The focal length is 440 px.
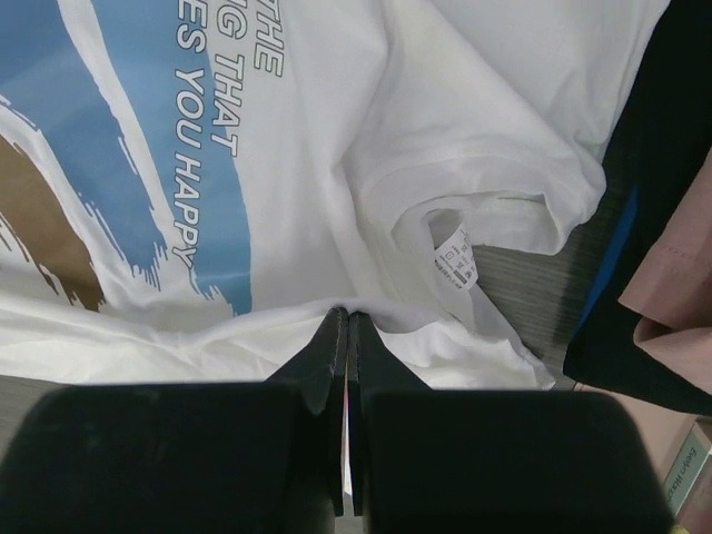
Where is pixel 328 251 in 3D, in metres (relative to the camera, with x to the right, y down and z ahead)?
(-0.014, -0.007, 0.209)

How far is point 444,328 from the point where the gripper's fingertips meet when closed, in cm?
5.3

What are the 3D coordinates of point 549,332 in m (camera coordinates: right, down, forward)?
(0.101, 0.035, 0.230)

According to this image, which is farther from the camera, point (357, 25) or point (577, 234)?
point (577, 234)

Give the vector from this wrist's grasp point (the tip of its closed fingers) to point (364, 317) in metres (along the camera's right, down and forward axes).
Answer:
(0.005, -0.003, -0.018)

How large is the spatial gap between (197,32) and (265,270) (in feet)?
0.36

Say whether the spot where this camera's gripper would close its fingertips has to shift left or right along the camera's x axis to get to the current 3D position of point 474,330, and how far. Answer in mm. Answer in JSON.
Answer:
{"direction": "right", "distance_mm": 55}

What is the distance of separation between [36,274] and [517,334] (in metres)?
0.26

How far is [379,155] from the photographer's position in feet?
0.65

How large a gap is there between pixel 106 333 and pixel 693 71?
0.913 ft

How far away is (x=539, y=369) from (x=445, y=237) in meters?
0.09

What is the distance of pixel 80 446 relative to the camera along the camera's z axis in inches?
1.24

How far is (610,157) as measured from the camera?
19.3 centimetres

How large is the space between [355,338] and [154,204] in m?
0.15

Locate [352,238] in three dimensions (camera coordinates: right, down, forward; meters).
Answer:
(-0.003, -0.013, 0.196)

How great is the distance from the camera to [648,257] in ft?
0.54

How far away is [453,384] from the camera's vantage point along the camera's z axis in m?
0.20

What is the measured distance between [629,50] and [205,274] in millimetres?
210

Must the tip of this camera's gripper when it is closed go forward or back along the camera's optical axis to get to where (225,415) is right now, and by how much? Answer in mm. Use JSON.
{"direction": "back", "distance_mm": 116}

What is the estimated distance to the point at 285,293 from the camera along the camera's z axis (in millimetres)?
219

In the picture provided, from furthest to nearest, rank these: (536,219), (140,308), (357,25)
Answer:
(140,308), (536,219), (357,25)

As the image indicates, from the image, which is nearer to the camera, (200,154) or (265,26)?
(265,26)

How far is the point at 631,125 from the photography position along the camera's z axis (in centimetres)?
18.7

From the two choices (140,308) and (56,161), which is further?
(140,308)

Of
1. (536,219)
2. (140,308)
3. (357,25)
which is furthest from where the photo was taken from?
(140,308)

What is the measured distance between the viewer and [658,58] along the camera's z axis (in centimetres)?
16.3

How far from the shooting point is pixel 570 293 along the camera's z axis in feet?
0.72
